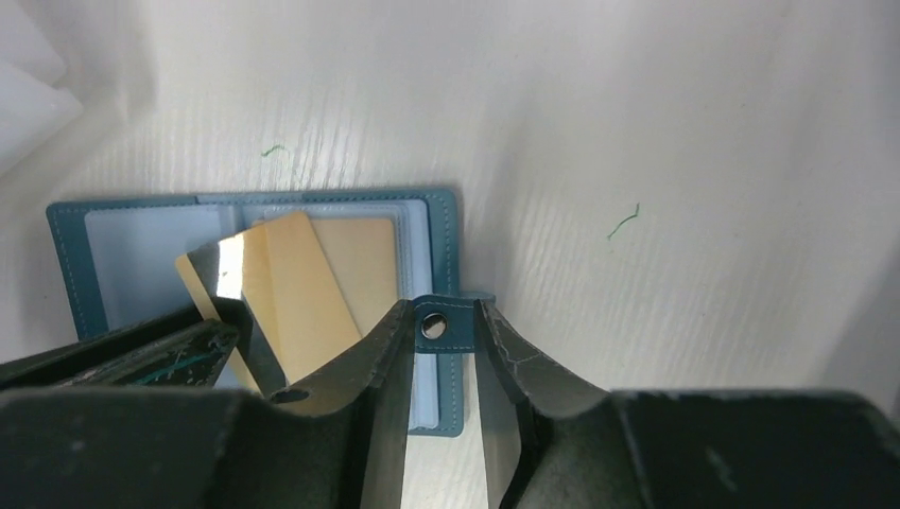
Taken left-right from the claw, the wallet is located 5.2 in left.
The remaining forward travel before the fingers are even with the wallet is 1.6 in.
